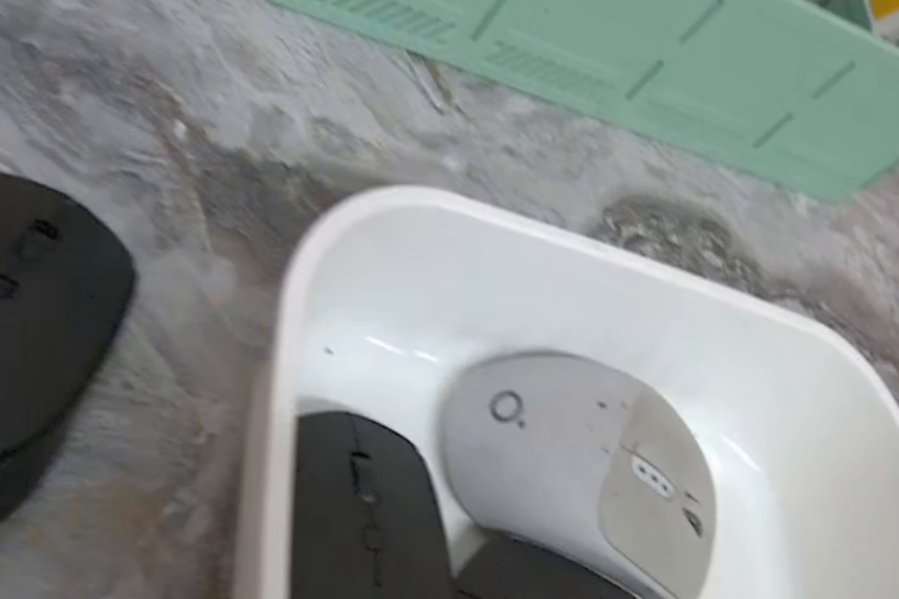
Measure the width of the grey mouse from the image. Reply in plain English.
=> The grey mouse measures 6.3 centimeters across.
What size is the grey mouse along its longest edge? Reply in plain English.
=> Measured end to end, the grey mouse is approximately 10.1 centimeters.
